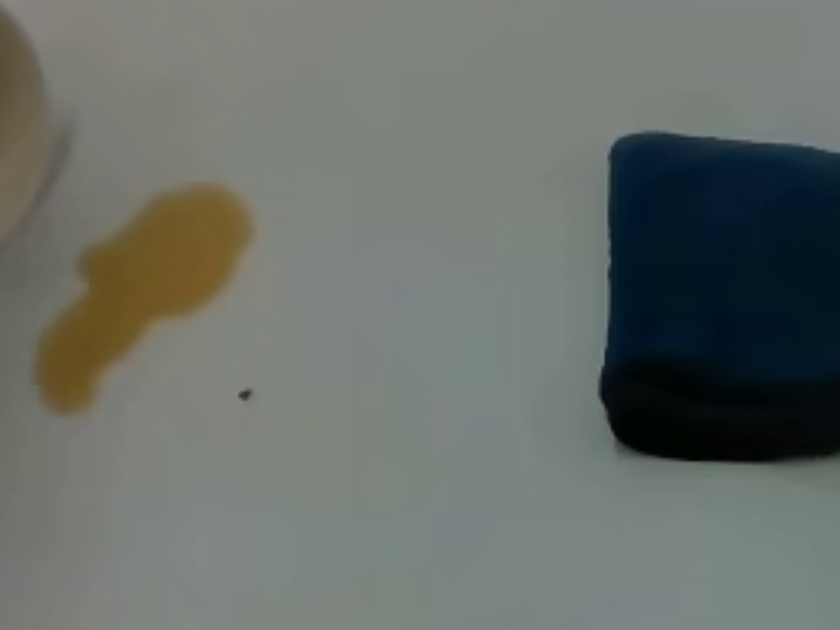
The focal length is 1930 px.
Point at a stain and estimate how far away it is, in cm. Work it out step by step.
Location: (173, 259)
Endpoints: (35, 373), (239, 200)
Size in pixels = √((239 - 35)² + (373 - 200)²) = 267 px
Real size ≈ 8.8 cm
Depth = focal length × real size / size in pixels = 1930 × 8.8 / 267 = 63.6 cm
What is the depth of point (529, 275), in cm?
61.5
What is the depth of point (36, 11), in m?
0.691
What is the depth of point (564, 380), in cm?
59.1
